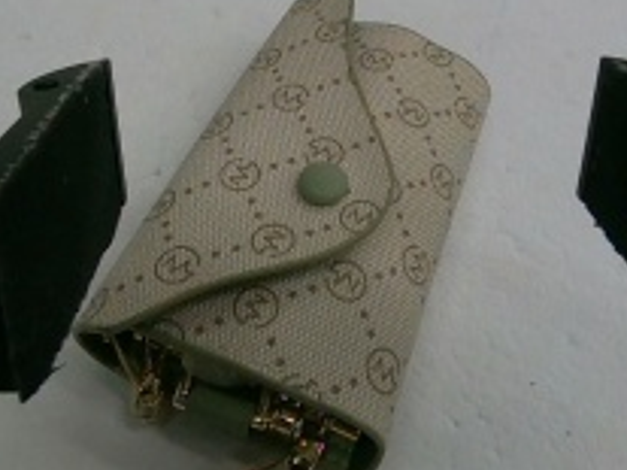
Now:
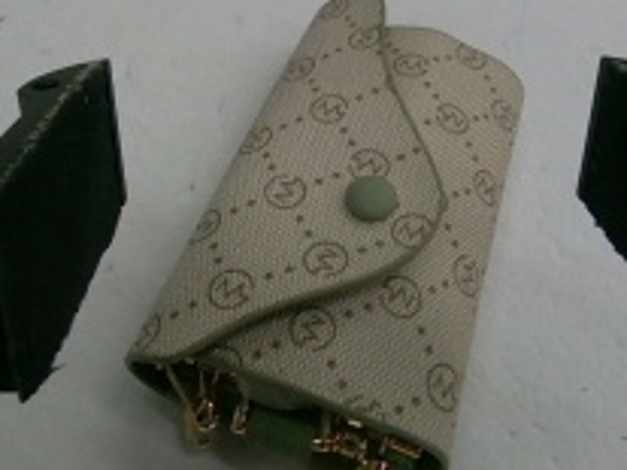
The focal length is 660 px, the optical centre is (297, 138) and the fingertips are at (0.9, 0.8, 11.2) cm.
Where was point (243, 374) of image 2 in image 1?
[186, 349]
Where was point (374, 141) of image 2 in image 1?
[331, 129]
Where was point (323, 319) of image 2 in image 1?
[267, 298]
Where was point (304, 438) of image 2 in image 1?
[244, 415]
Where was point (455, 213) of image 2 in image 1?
[408, 204]
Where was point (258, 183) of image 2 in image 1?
[215, 165]
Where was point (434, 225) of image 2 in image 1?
[383, 212]
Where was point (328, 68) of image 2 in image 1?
[293, 59]
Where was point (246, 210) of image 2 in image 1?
[201, 191]
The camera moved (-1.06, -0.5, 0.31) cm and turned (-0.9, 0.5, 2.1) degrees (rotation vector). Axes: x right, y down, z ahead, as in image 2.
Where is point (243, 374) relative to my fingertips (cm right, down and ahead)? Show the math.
Same point in image 1: (186, 349)
Lens distortion: small
Corrected for the turn = (186, 349) rotated by (0.9, -0.5, -2.1) degrees = (188, 342)
Parallax in x = 188 - 243 = -55 px
Pixels from centre = 188 - 297 = -109 px
Depth = (focal length · move right - pixels from centre · move ahead) / parallax = (660 · (-1.06) - (-109) · 0.31) / (-55) = (-699.6 - (-33.79)) / (-55) = -665.81 / (-55) = 12.1 cm
Right of the camera = (x - centre x) · depth / focal length = (243 - 297) · 12.1 / 660 = -1.0 cm
Down from the camera = (y - centre y) · depth / focal length = (374 - 138) · 12.1 / 660 = 4.3 cm
From the fingertips = (right, down, depth) - fingertips = (-1.0, 4.3, 12.1) - (0.9, 0.8, 11.2) = (-1.9, 3.5, 0.9) cm
Between the fingers? no
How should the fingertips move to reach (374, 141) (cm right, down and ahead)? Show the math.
Same point in image 1: (331, 129)
Lens distortion: small
Corrected for the turn = (331, 129) rotated by (0.9, -0.5, -2.1) degrees = (325, 118)
Parallax in x = 325 - 374 = -49 px
Pixels from centre = 325 - 297 = 28 px
Depth = (focal length · move right - pixels from centre · move ahead) / parallax = (660 · (-1.06) - 28 · 0.31) / (-49) = (-699.6 - 8.68) / (-49) = -708.28 / (-49) = 14.5 cm
Right of the camera = (x - centre x) · depth / focal length = (374 - 297) · 14.5 / 660 = 1.7 cm
Down from the camera = (y - centre y) · depth / focal length = (141 - 138) · 14.5 / 660 = 0.1 cm
From the fingertips = (right, down, depth) - fingertips = (1.7, 0.1, 14.5) - (0.9, 0.8, 11.2) = (0.8, -0.7, 3.3) cm
Between the fingers? no
